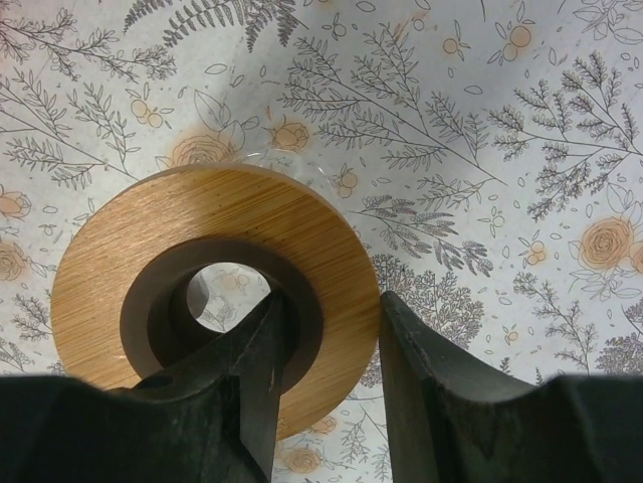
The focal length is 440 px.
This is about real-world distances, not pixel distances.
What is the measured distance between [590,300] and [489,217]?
0.362 ft

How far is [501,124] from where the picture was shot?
10.58 inches

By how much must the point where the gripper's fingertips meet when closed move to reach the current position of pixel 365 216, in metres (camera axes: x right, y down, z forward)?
(0.025, -0.036, 0.134)

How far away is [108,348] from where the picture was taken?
13.2cm

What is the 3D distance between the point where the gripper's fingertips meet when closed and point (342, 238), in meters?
0.029

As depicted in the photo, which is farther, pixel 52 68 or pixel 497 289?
pixel 497 289

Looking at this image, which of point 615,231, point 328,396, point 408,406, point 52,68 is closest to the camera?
point 408,406

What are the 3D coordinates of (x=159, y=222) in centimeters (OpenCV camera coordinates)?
(-4.5, -0.5, 12.1)

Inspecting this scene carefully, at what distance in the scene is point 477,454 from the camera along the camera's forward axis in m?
0.052

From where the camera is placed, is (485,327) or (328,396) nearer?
(328,396)

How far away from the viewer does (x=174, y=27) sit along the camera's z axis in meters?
0.239

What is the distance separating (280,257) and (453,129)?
0.184m

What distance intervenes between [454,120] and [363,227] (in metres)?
0.088

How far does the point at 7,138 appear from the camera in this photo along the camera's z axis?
253 mm

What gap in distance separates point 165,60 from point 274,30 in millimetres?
63

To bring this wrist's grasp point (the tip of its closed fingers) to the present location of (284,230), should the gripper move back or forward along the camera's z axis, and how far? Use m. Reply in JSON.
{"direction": "back", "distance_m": 0.023}

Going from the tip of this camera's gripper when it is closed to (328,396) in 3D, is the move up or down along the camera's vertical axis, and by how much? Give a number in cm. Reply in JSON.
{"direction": "down", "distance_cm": 3.3}

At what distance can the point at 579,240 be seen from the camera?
30.0 cm

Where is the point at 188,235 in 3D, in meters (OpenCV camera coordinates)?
(-0.037, -0.002, 0.123)

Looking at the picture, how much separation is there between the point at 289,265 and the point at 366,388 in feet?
0.762

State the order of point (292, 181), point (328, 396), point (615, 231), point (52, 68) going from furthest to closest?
1. point (615, 231)
2. point (52, 68)
3. point (328, 396)
4. point (292, 181)

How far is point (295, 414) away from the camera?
14.9cm

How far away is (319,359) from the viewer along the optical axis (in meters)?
0.143

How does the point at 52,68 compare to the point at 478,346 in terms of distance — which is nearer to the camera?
the point at 52,68

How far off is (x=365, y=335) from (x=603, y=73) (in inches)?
9.50

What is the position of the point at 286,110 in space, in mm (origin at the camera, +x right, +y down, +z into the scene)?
(-20, -77, 258)

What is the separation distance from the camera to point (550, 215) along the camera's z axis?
29.2 centimetres
